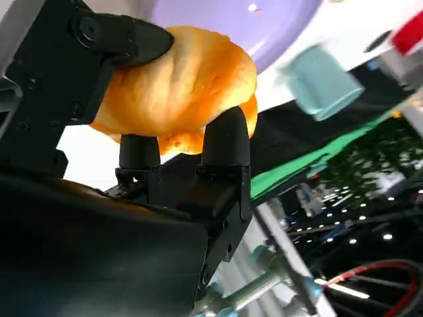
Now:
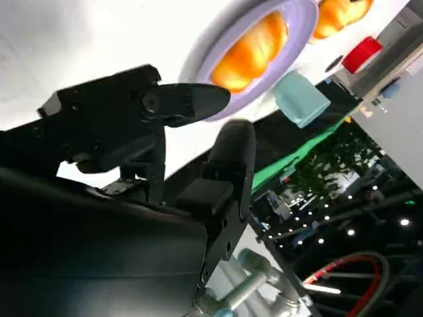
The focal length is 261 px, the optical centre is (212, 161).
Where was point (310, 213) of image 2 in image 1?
[343, 211]
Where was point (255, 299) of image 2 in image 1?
[269, 298]
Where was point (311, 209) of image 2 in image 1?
[345, 207]
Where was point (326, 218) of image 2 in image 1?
[361, 218]
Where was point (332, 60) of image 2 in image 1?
[376, 36]
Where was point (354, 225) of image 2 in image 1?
[392, 229]
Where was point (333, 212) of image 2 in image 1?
[369, 213]
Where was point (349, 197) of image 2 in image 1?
[390, 199]
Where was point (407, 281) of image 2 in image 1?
out of view
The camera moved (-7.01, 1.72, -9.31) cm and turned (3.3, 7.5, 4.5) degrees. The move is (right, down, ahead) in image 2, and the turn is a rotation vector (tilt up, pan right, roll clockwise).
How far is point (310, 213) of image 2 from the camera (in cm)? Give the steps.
In image 1: (343, 211)
Lens distortion: small
With the camera's turn undone = (343, 211) rotated by (-3.3, -7.5, -4.5) degrees = (308, 215)
Parallax in x = 308 - 310 = -2 px, too small to triangulate
Depth by eye ≈ 483.8 cm
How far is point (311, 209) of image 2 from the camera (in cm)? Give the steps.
In image 1: (345, 207)
Lens distortion: small
With the camera's turn undone = (345, 207) rotated by (-3.3, -7.5, -4.5) degrees = (309, 211)
Parallax in x = 309 - 311 = -2 px, too small to triangulate
Depth by eye ≈ 482.7 cm
